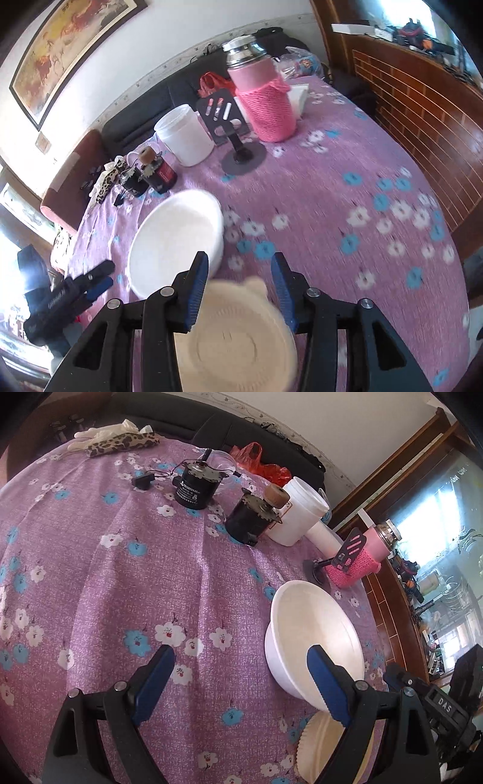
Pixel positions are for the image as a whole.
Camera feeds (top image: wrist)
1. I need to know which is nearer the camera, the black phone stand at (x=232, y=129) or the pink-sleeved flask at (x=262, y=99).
The pink-sleeved flask
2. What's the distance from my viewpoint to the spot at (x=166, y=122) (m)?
About 0.311 m
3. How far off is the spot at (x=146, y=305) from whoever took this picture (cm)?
About 6.4 cm
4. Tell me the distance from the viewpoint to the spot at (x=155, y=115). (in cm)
About 121.6 cm
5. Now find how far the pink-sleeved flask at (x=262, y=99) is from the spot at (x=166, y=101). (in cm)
About 127.6 cm
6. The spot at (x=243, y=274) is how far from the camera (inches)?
About 8.0 in
